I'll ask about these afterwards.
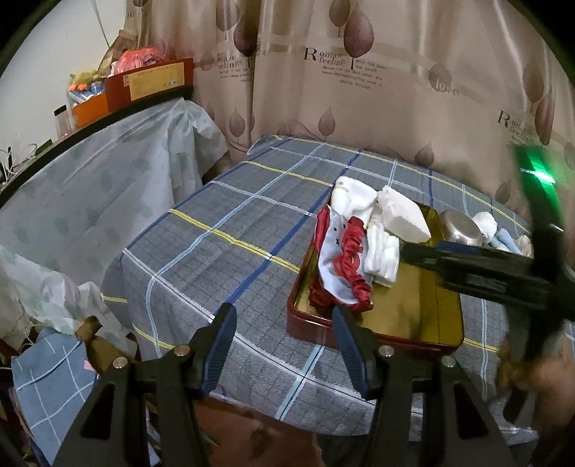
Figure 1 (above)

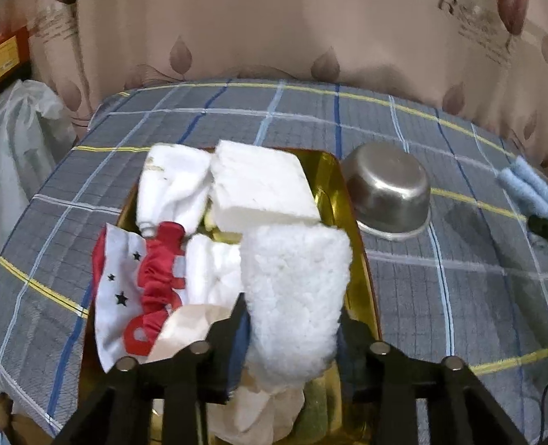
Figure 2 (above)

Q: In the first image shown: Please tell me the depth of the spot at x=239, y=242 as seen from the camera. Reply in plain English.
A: The spot at x=239, y=242 sits 11.7 inches from the camera.
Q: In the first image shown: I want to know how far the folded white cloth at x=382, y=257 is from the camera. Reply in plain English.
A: The folded white cloth at x=382, y=257 sits 9.1 inches from the camera.
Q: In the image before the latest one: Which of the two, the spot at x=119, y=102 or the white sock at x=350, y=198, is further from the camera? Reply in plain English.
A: Between the spot at x=119, y=102 and the white sock at x=350, y=198, the greater distance from the camera belongs to the spot at x=119, y=102.
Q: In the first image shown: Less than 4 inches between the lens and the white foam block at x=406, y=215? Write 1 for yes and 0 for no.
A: 0
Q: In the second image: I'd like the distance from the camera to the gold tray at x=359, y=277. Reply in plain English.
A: From the lens, the gold tray at x=359, y=277 is about 6.0 inches away.
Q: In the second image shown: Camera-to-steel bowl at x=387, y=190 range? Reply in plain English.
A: From the look of it, the steel bowl at x=387, y=190 is 8.4 inches from the camera.
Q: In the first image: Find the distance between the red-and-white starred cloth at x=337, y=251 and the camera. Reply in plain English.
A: From where the picture was taken, the red-and-white starred cloth at x=337, y=251 is about 8.7 inches away.
